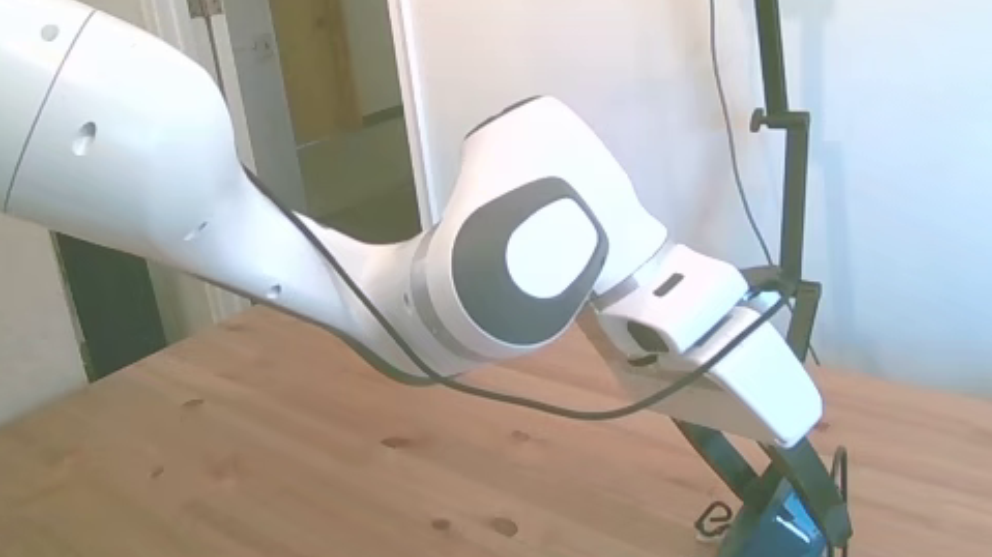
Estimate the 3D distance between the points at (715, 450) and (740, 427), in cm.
10.9
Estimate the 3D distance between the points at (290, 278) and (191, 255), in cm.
7.7
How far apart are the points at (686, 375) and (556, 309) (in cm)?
12.8
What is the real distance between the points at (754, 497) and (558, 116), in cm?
32.3
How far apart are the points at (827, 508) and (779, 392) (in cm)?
11.0
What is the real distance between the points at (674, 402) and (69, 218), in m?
0.405
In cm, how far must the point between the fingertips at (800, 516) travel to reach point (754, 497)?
4.1
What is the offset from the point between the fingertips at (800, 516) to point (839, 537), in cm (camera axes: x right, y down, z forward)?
0.5, -0.7, -4.7
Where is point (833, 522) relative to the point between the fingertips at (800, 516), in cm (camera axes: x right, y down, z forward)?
0.0, -1.7, -4.9
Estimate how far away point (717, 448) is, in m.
0.593
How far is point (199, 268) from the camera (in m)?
0.462
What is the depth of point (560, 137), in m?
0.512
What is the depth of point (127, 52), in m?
0.376
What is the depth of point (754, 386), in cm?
45.6
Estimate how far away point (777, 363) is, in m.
0.462
